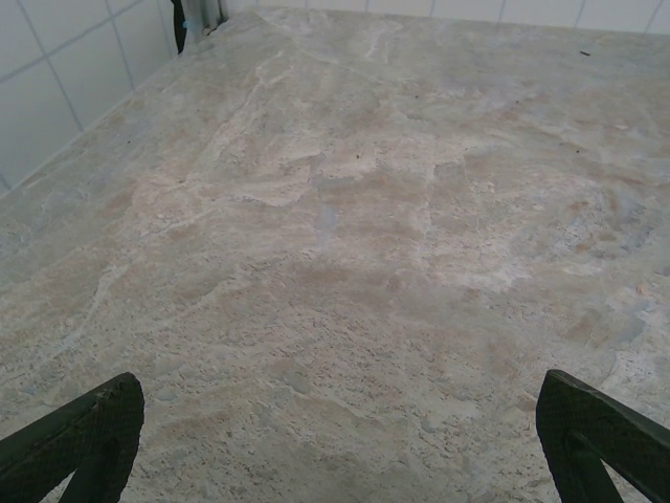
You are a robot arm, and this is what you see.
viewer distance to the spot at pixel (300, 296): 0.18 metres
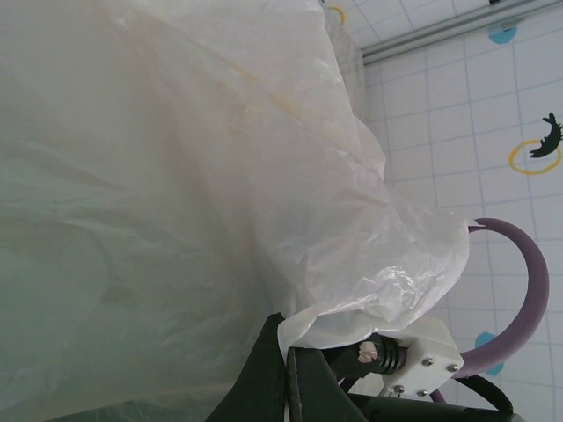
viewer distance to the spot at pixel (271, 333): 0.08 metres
